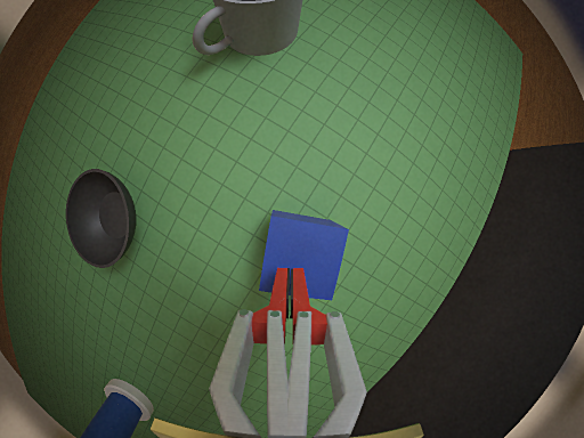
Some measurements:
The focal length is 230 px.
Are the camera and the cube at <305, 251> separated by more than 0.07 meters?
yes
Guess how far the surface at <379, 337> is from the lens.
~24.3 centimeters
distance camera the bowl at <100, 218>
~20.0 centimeters
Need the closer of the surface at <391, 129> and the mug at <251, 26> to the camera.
the mug at <251, 26>
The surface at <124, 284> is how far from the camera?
~21.5 centimeters
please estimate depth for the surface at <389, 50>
~20.4 centimeters
